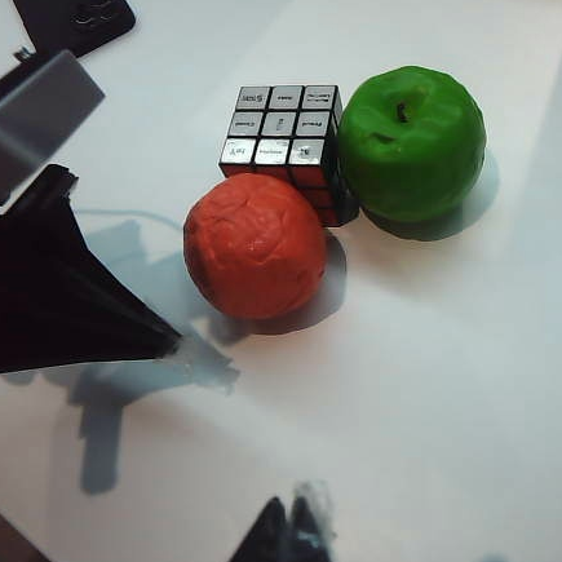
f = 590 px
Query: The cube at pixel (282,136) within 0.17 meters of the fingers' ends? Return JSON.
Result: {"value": false}
